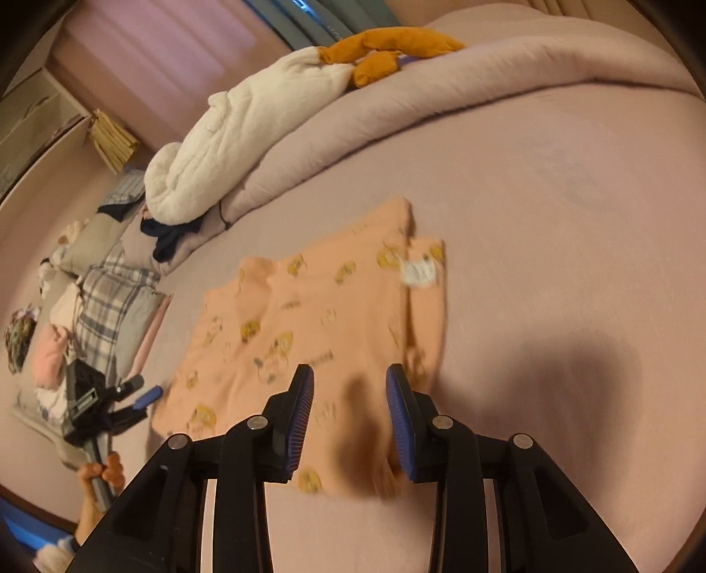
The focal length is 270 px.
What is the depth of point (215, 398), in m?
0.223
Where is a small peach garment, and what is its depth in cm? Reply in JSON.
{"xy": [334, 307], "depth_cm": 20.1}
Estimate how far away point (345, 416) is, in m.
0.147
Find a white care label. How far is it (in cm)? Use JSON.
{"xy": [418, 273], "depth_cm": 17.7}
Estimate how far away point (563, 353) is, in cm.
10.9
